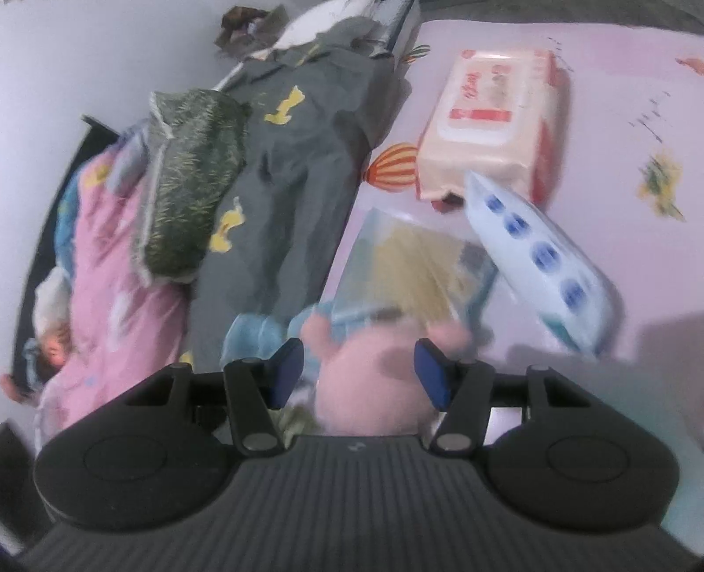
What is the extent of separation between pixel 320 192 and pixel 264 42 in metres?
2.29

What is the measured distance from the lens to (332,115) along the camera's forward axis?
332 mm

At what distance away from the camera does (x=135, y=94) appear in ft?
5.35

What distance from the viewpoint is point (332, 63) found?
1.185 ft

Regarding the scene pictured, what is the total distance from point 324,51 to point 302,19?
0.24 metres

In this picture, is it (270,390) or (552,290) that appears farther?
(552,290)

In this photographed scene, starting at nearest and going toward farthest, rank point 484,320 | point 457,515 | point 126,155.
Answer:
point 457,515 < point 484,320 < point 126,155

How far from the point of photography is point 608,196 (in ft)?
0.68

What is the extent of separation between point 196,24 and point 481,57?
255.7cm

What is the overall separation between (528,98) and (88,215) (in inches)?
40.09

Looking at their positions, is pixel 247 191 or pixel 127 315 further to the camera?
pixel 127 315

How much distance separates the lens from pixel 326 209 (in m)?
0.33

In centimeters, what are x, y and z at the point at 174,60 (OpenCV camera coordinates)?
(-132.7, -151.7, 174.3)

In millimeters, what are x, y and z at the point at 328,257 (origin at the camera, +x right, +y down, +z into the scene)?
(-29, -13, 326)

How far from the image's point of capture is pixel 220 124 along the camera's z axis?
51.0cm

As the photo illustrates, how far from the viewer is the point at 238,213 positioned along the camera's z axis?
34.1 cm

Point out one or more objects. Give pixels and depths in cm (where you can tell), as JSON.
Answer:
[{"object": "pink plush toy", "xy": [370, 379]}, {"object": "pink mat", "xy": [594, 88], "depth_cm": 23.2}]

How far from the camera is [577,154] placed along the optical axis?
9.13 inches
